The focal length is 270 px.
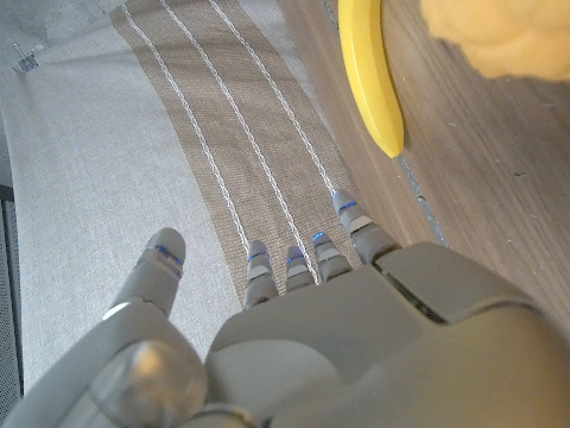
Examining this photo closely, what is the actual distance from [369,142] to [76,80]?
2.865ft

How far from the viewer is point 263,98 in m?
0.65

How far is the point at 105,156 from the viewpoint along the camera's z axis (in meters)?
0.69

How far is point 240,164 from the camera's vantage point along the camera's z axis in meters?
0.61

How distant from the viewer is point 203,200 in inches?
23.85

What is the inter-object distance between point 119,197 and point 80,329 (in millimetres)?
278

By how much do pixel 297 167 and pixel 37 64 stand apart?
0.88 m

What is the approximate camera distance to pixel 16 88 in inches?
32.66

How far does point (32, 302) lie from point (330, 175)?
72.0cm

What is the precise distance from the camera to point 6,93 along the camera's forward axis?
83.0 centimetres

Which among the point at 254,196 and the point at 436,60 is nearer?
the point at 436,60

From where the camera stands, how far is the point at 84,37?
32.94 inches

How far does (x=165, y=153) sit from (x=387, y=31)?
57.6cm

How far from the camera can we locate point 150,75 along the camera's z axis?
2.402ft

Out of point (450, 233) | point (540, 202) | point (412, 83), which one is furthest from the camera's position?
point (450, 233)

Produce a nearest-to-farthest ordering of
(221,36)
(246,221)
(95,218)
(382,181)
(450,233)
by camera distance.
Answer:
(450,233) → (382,181) → (246,221) → (95,218) → (221,36)

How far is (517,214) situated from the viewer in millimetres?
156

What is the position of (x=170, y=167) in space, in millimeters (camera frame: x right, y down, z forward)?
(-274, -103, 647)

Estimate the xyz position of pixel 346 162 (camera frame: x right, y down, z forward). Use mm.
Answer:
(132, -101, 570)

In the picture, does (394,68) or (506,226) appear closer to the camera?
(506,226)

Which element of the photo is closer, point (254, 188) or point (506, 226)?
point (506, 226)

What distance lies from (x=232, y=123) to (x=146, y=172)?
0.24 meters

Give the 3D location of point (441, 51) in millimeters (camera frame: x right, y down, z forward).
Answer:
(100, -96, 171)
